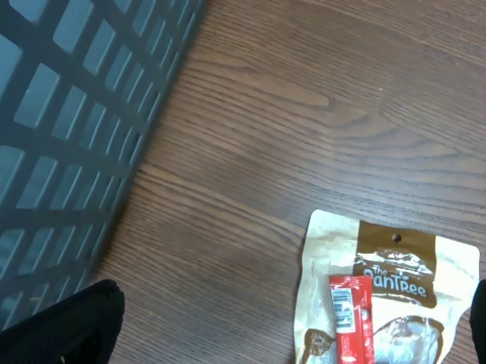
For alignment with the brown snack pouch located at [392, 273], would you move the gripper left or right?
Should be right.
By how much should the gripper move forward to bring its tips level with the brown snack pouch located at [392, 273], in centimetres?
The brown snack pouch located at [392, 273]: 14.1 centimetres.
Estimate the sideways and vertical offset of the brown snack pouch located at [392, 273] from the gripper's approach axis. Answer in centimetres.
Move 8.3 centimetres to the right and 11.5 centimetres down.
